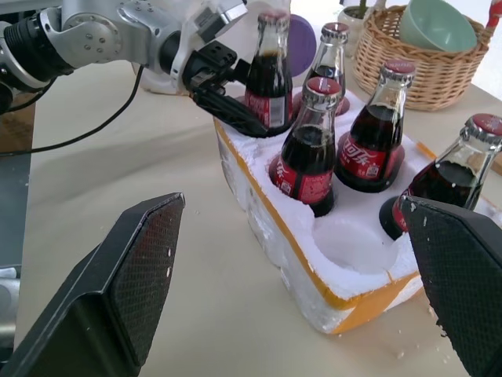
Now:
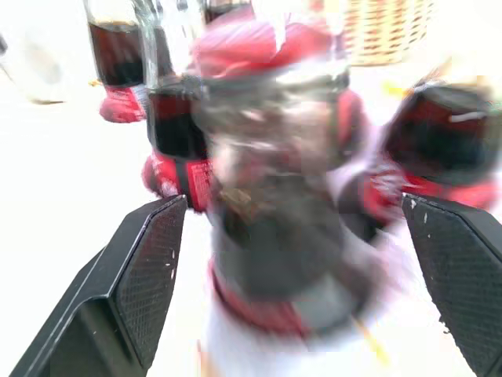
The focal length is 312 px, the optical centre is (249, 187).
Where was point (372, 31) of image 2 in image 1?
[419, 85]
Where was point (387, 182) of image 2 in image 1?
hidden
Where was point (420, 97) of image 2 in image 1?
[434, 167]
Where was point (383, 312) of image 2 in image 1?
[394, 271]
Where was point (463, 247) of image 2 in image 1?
on the gripper
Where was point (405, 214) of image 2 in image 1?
on the gripper
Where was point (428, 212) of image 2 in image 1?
on the gripper
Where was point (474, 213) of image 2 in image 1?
on the gripper
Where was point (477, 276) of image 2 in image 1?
on the gripper
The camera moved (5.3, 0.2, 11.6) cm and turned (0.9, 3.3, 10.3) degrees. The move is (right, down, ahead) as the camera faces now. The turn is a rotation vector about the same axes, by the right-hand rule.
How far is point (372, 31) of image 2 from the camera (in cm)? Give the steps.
Match in image 1: (419, 85)
Lens distortion: small
With the camera's turn undone = (419, 85) rotated by (-0.9, -3.3, -10.3) degrees = (376, 67)
Disparity in y = 67 − 31 = 36 px
Pixels from centre = 67 − 187 = -120 px
Depth = (focal length × move down − pixels from centre × move ahead) / disparity = (312 × 0.2 − (-120) × 11.6) / 36 = (62.4 − (-1392)) / 36 = 1454.4 / 36 = 40.4 cm
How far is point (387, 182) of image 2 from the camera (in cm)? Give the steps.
Match in image 1: hidden, so can't triangulate
Depth ≈ 14.3 cm
